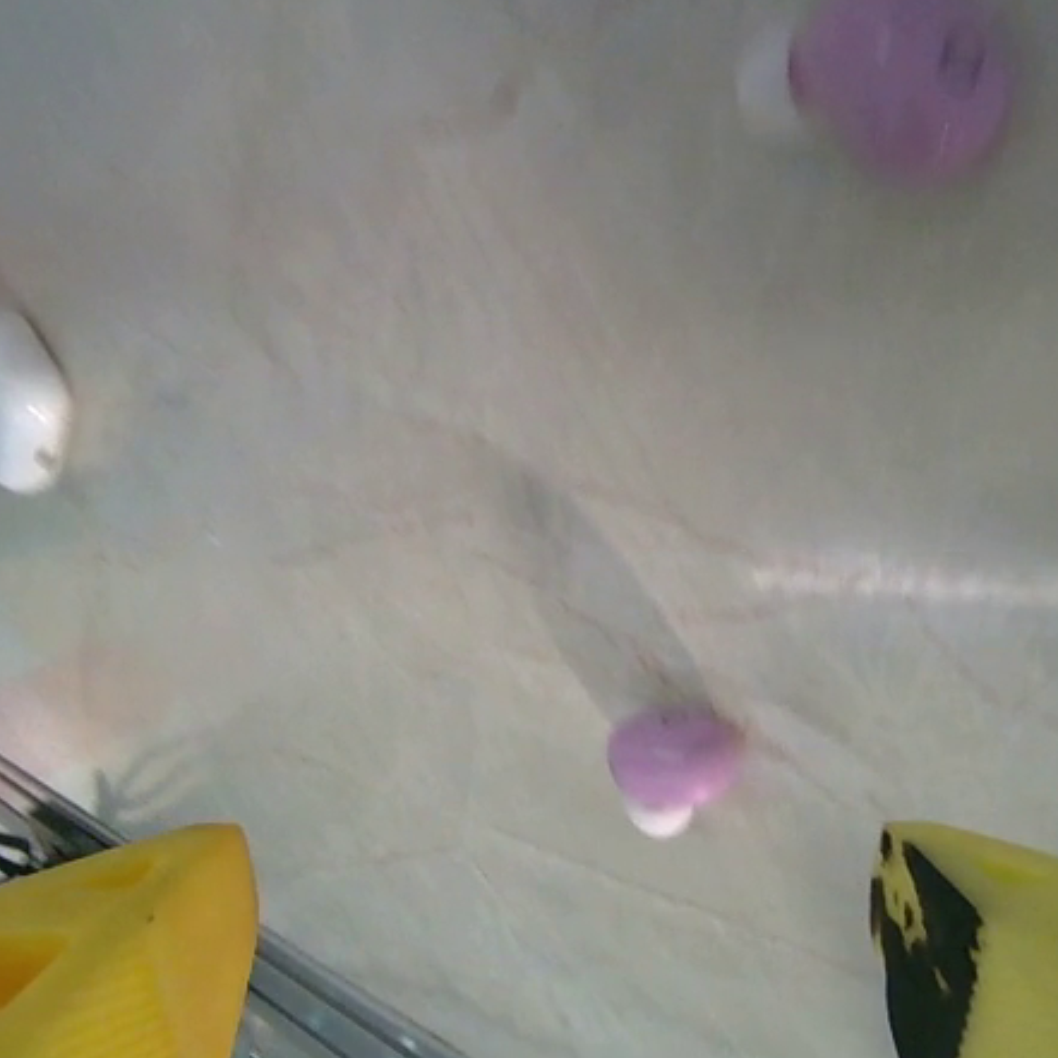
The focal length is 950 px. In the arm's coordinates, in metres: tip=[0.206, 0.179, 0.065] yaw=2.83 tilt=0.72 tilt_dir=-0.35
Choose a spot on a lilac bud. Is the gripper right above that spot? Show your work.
Lilac bud: pixel (672, 764)
Where the gripper would land: (828, 632)
Error right in the picture ≈ -0.019 m
Error up in the picture ≈ -0.027 m
Picture right, in the arm's axes = (cos(yaw), sin(yaw)) = (cos(2.83), sin(2.83)) = (-0.952, 0.307)
Picture up, in the arm's axes = (-sin(yaw), cos(yaw)) = (-0.307, -0.952)
Move = error right * picture right + error up * picture up = -0.019 * (-0.952, 0.307) + (-0.027) * (-0.307, -0.952) = (0.026, 0.020) m
Target = tip + move = (0.206, 0.179) + (0.026, 0.020) = (0.232, 0.199) m
Length of the move = sqrt(0.026^2 + 0.020^2) = 0.033 m
Lined up (within 0.02 m)? 0.033 >= 0.02, so no
